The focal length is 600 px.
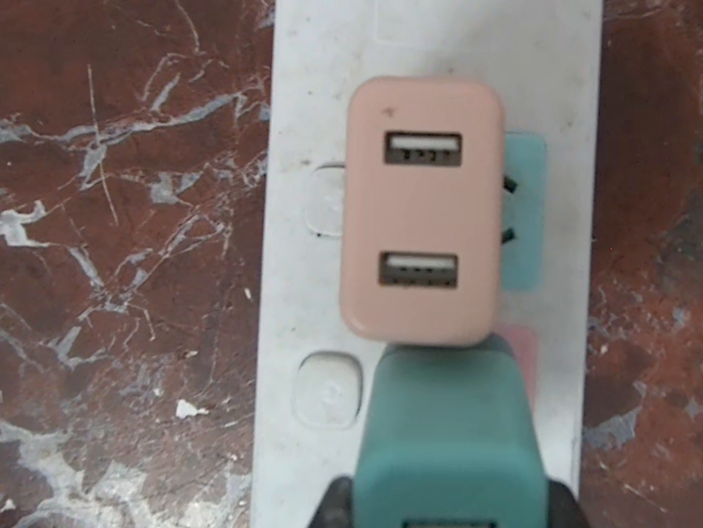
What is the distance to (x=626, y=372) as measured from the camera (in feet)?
0.543

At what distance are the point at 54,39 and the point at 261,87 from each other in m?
0.064

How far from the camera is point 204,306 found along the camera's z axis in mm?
189

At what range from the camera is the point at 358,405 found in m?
0.150

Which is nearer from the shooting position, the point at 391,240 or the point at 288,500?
the point at 391,240

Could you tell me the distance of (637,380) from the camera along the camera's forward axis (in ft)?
0.542

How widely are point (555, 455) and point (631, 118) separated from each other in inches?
3.35

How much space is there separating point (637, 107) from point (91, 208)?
0.161 metres

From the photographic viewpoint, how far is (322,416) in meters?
0.152

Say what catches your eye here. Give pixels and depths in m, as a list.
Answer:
- long white power strip [442, 12]: 0.134 m
- pink plug [421, 213]: 0.095 m
- teal plug [446, 458]: 0.083 m

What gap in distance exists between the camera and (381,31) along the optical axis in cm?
13.7

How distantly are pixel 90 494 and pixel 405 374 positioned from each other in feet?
0.455

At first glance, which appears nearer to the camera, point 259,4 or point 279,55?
point 279,55

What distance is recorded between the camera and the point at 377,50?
0.138 meters

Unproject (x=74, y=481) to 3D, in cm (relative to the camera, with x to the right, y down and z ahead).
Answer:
(-7.9, 5.7, 20.4)

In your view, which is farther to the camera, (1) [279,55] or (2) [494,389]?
(1) [279,55]

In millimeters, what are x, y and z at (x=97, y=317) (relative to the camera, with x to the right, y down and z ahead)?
(-73, 13, 196)

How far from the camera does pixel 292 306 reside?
0.495 ft
